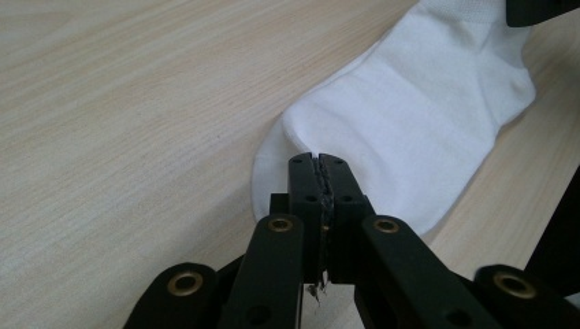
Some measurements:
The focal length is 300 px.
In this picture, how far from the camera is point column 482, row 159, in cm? I'd estimate 15.8 cm.
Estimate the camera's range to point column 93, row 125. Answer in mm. Its depth is about 127 mm.
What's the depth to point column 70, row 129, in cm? It's roughly 12.4 cm from the lens.
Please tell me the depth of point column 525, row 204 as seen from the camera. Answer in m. I'd say 0.161 m.
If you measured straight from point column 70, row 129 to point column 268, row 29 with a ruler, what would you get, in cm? ~11.5 cm
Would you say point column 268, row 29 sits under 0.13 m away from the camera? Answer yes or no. no
